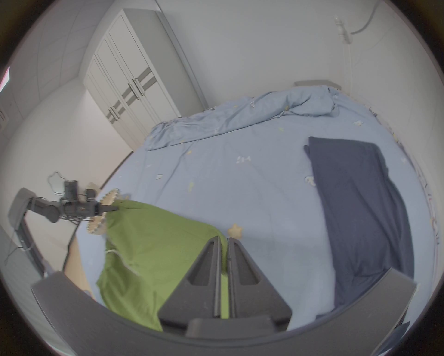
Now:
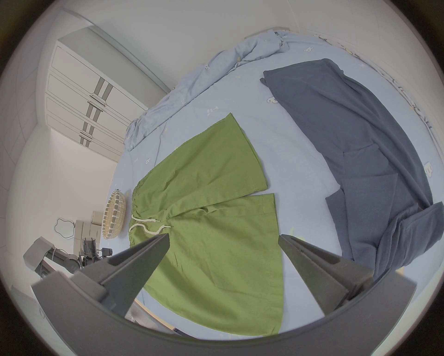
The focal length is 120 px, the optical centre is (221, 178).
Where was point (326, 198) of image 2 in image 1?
[317, 315]
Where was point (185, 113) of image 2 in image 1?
[213, 145]
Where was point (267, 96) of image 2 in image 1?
[306, 172]
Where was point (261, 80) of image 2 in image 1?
[305, 147]
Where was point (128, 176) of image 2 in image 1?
[135, 178]
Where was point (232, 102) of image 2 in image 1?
[267, 160]
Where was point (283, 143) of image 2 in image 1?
[304, 244]
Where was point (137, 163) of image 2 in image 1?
[148, 170]
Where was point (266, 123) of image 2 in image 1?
[296, 209]
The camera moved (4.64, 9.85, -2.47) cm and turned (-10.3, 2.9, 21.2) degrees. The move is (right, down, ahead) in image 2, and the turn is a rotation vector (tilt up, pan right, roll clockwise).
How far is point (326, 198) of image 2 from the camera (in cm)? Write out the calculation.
Same point in image 1: (317, 315)
Lens distortion: too large to triangulate
Estimated depth ≈ 15.0 cm
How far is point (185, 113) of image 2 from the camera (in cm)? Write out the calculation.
Same point in image 1: (213, 145)
Lens distortion: too large to triangulate
Estimated depth ≈ 52.5 cm
